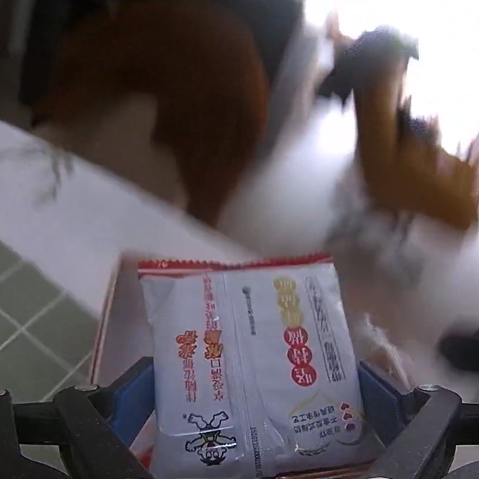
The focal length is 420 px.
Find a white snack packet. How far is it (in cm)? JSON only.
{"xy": [249, 366], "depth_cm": 12.8}
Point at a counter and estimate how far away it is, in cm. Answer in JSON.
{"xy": [31, 165], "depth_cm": 38.4}
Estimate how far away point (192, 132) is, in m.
0.801
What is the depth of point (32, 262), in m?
0.301
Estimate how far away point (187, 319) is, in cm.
13.4
